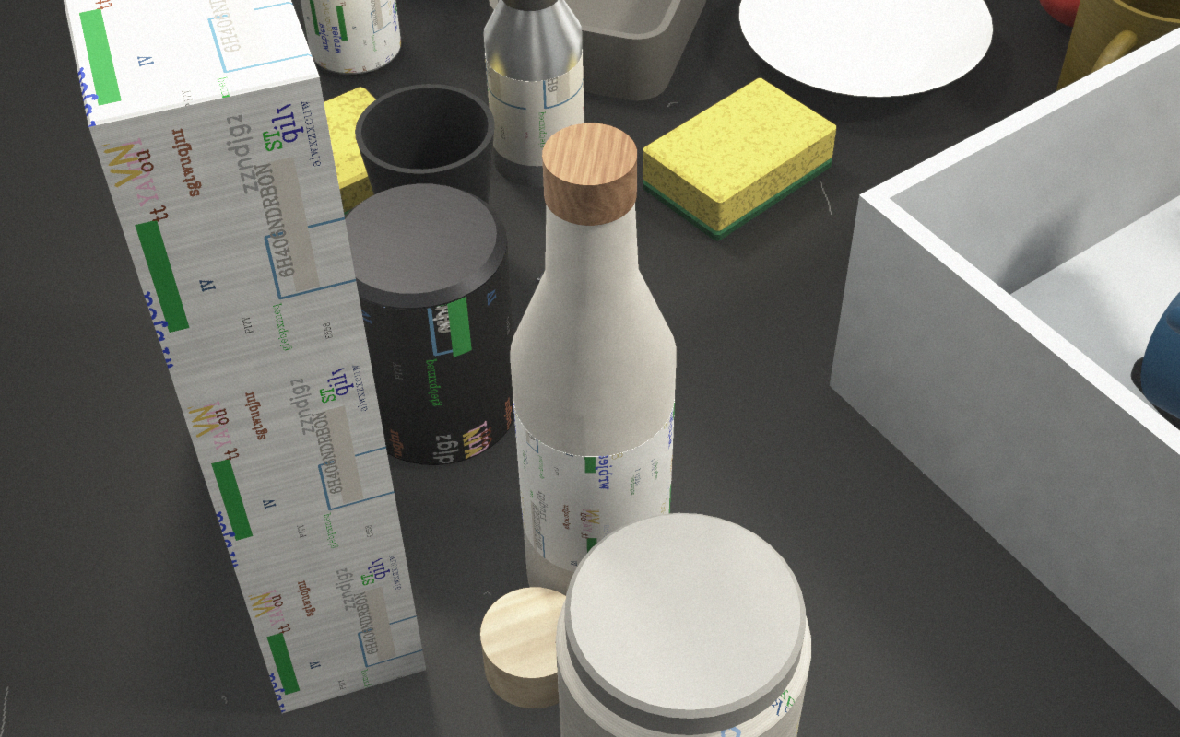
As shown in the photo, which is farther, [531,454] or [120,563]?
[120,563]

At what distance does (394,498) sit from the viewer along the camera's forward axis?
0.54m

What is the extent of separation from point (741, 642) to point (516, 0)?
36.7 centimetres

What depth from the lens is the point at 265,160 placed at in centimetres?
41.4

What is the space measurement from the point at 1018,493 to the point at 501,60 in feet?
1.08

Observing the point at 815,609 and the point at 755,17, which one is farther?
the point at 755,17

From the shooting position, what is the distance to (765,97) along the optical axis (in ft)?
2.69

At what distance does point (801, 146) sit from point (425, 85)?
0.20 m

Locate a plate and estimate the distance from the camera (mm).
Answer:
(869,41), 893 mm

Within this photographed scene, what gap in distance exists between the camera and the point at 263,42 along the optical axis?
409 mm

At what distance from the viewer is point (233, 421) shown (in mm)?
482

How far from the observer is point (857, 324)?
67.9 cm

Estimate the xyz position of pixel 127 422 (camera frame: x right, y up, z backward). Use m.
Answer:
(-0.215, -0.025, -0.714)

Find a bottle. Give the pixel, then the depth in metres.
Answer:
(590, 364), 0.523 metres

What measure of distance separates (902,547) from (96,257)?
1.410 feet

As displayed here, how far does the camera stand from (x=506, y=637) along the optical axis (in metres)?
0.61

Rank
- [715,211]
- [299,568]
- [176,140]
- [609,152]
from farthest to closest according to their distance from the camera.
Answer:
[715,211], [299,568], [609,152], [176,140]

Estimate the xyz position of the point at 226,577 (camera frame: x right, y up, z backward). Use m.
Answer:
(-0.155, -0.089, -0.656)

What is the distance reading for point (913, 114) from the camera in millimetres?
855
